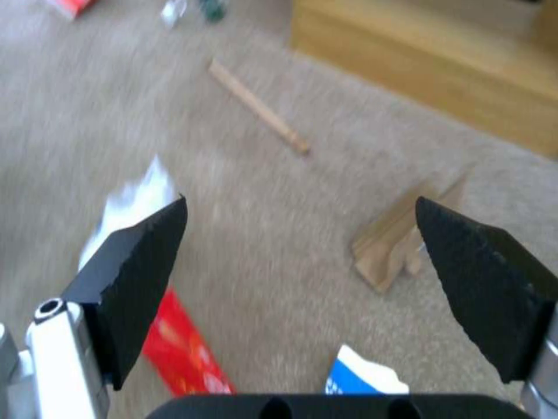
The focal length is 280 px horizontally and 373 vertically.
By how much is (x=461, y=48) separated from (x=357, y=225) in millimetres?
362

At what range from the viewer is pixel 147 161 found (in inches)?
16.87

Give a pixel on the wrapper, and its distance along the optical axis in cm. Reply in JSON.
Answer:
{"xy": [181, 349], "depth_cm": 28.7}

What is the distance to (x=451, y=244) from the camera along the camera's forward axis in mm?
100

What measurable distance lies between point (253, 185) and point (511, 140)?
531 mm

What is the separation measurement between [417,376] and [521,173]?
15.63 inches

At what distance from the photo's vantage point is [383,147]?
0.505 m

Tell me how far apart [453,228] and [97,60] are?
24.91 inches

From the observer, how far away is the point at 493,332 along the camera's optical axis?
0.272 feet

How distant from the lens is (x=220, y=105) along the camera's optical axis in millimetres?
509

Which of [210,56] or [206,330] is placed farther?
[210,56]

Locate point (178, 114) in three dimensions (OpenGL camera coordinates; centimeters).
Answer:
(-17.4, 12.3, -48.7)

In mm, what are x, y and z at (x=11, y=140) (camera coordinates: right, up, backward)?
(-395, 77, -413)

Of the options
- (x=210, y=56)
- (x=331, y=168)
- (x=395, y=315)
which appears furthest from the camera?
(x=210, y=56)

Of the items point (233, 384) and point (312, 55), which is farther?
point (312, 55)

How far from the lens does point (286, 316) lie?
13.33 inches

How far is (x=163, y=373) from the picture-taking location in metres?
0.289

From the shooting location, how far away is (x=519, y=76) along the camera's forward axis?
513mm
